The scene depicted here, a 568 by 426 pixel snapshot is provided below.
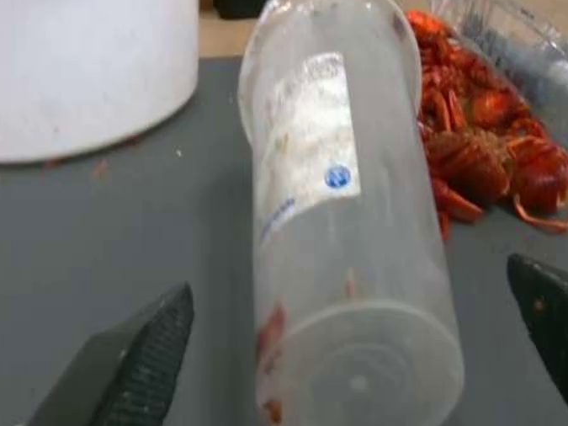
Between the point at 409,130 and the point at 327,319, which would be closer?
the point at 327,319

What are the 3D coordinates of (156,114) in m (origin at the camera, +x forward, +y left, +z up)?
(0.302, 0.090, 0.052)

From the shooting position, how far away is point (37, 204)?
0.799ft

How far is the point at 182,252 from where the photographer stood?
8.19 inches

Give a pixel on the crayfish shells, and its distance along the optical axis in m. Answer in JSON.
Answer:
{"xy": [491, 154], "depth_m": 0.209}

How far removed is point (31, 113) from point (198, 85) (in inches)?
5.76

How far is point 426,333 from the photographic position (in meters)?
0.100

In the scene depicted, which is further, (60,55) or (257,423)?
(60,55)

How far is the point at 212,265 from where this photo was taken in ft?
0.655

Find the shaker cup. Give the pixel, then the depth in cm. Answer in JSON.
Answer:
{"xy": [347, 230], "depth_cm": 10.6}

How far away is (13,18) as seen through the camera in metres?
0.227

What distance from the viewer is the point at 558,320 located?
94mm

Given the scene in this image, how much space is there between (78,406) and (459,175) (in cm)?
19.6

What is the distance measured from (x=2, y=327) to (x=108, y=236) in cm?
5.7

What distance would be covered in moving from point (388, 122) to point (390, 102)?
0.042 feet

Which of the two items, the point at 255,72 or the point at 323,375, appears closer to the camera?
the point at 323,375

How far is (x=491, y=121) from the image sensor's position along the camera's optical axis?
25.5 centimetres

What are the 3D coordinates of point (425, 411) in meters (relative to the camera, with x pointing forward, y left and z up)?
(0.114, -0.041, -0.043)

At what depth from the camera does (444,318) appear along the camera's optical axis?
104mm
